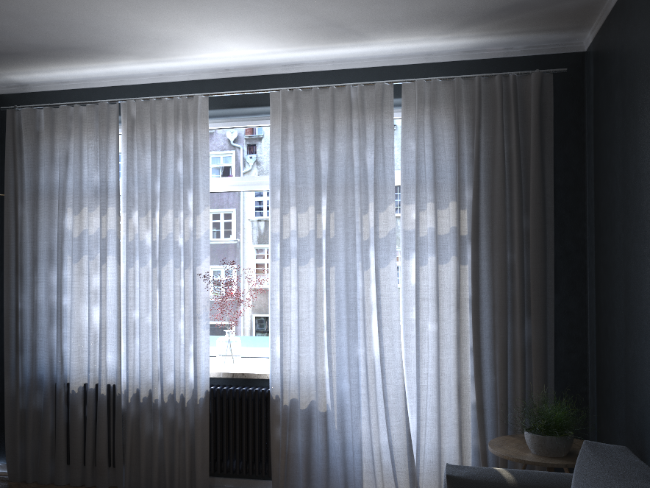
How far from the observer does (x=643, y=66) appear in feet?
9.96

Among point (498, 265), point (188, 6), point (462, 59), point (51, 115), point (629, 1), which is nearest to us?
point (629, 1)

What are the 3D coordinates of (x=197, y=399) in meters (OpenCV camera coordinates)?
(-0.88, 1.07, 4.43)

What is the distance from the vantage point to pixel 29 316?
4.73 m

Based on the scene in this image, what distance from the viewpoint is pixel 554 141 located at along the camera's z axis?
429 centimetres

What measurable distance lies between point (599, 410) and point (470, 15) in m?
2.43

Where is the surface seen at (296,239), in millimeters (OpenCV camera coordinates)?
(-191, -29, 4394)

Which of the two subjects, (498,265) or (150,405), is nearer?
(498,265)

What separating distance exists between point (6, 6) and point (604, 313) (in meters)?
3.76

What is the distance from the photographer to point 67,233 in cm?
476

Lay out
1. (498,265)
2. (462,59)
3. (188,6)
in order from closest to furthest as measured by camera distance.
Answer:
(188,6) → (498,265) → (462,59)

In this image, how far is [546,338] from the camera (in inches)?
160

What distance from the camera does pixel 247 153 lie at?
4.90 meters

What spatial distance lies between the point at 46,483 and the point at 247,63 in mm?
3352

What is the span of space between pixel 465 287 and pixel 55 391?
9.93 ft

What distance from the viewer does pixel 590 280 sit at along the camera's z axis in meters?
4.16

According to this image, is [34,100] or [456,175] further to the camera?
[34,100]

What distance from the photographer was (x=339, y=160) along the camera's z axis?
437 cm

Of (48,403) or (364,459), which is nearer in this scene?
(364,459)

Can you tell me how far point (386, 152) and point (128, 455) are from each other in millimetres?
2747

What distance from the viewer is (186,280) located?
176 inches

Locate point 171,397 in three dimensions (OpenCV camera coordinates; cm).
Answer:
(-107, 107, 451)

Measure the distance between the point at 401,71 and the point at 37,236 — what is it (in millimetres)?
2897
